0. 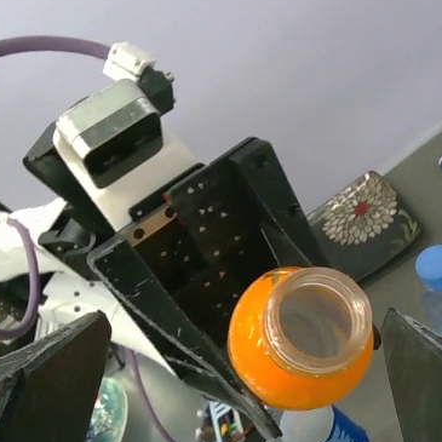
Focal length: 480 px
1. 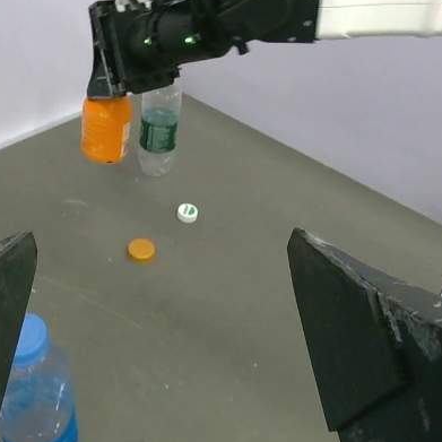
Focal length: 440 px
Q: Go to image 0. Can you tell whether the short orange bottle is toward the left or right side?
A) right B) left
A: A
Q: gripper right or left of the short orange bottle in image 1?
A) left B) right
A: B
